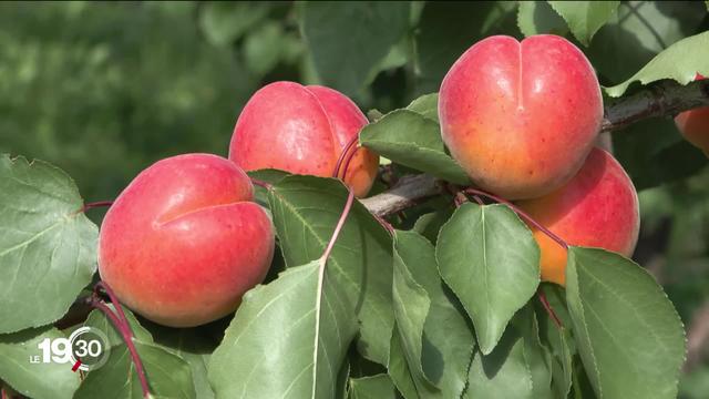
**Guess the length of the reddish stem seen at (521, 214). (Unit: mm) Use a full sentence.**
Physically, the reddish stem seen at (521, 214) is about 35 mm in length.

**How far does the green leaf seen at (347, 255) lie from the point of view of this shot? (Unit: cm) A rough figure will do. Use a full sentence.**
The camera sees the green leaf seen at (347, 255) at a depth of 47 cm.

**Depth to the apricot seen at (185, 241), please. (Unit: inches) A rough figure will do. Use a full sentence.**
The apricot seen at (185, 241) appears at a camera distance of 18 in.

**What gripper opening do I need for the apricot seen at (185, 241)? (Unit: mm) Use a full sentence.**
From the image, the width of the apricot seen at (185, 241) is estimated at 52 mm.

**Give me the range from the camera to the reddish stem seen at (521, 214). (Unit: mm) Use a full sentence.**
The reddish stem seen at (521, 214) appears at a camera distance of 482 mm.

